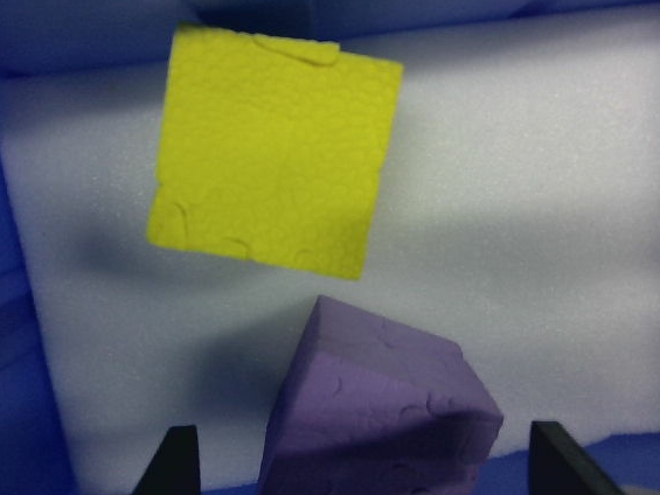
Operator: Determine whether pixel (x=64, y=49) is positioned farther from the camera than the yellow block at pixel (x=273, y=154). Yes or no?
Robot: yes
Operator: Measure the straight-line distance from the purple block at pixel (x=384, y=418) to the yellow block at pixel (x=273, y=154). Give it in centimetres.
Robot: roughly 8.2 cm
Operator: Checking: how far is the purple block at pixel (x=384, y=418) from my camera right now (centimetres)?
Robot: roughly 15.8 cm
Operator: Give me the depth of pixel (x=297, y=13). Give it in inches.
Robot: roughly 5.9 in
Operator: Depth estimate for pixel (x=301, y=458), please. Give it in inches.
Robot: roughly 6.3 in
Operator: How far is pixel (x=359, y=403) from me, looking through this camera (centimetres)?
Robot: roughly 15.8 cm
